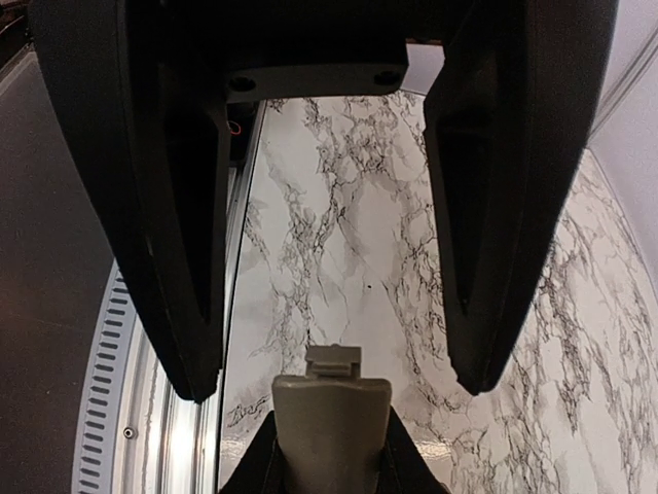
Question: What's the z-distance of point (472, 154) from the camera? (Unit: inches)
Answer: 3.1 in

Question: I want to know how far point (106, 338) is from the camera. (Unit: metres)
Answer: 0.275 m

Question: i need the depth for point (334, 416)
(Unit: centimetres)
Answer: 6.4 cm

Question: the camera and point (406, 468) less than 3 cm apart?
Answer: No

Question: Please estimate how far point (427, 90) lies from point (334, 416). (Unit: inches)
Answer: 24.6 in

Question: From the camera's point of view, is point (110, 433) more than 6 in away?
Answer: Yes

